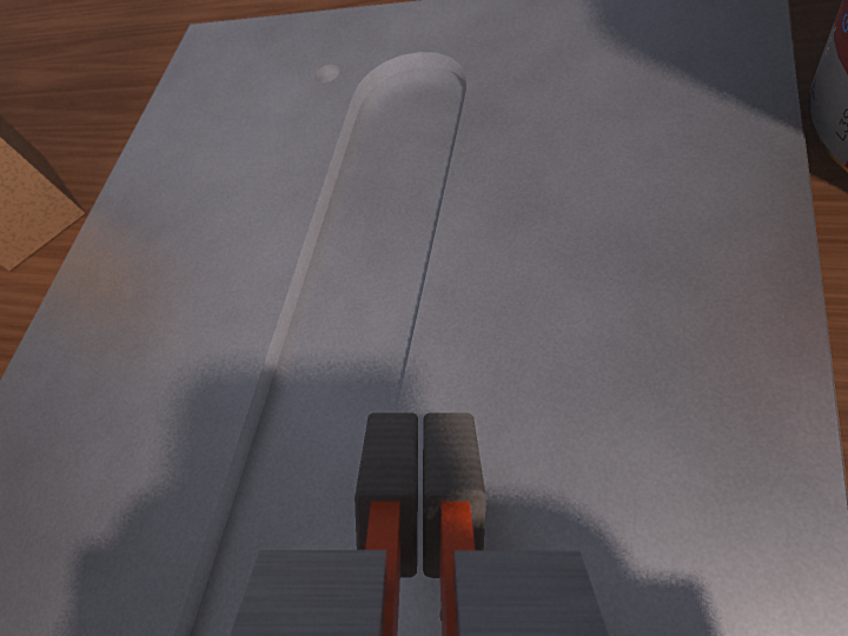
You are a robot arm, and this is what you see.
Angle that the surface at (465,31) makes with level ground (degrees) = 0
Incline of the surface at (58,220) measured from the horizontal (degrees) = 90
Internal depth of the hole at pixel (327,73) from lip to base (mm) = 3
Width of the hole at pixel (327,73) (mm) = 8
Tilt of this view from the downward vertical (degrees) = 32
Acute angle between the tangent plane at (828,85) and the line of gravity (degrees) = 0
